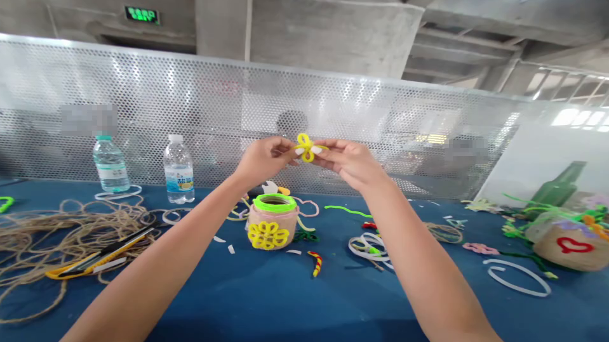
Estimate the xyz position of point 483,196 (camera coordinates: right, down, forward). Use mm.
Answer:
(715, 139, 865)

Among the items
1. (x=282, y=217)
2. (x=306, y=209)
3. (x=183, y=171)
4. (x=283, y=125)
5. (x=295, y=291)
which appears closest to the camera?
(x=295, y=291)

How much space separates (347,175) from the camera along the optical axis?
0.313 meters

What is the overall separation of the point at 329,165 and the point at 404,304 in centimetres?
27.6

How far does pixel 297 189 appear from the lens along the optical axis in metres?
0.763

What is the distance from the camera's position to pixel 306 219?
0.524m

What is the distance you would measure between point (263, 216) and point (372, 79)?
67.2 cm

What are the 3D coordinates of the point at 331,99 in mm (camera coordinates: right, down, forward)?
(87, -306, 716)

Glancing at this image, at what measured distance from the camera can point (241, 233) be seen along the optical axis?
1.315 feet

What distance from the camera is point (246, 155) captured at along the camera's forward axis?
0.279 meters

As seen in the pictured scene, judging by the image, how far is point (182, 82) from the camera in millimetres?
676

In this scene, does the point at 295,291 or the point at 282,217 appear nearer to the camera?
the point at 295,291

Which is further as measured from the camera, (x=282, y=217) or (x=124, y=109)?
(x=124, y=109)

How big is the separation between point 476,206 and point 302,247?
0.789 m

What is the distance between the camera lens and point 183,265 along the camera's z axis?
0.196m

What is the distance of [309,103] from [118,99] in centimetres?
60.5

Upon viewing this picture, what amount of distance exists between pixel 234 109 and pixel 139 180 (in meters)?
0.444

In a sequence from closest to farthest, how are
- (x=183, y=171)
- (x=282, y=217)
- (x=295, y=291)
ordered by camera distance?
1. (x=295, y=291)
2. (x=282, y=217)
3. (x=183, y=171)

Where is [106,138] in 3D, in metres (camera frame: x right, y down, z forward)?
(-0.553, -0.121, 0.534)

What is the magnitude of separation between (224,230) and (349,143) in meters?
0.336

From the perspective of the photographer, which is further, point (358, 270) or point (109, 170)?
point (109, 170)

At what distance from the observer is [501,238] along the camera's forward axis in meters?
0.565

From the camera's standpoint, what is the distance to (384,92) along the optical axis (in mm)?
707
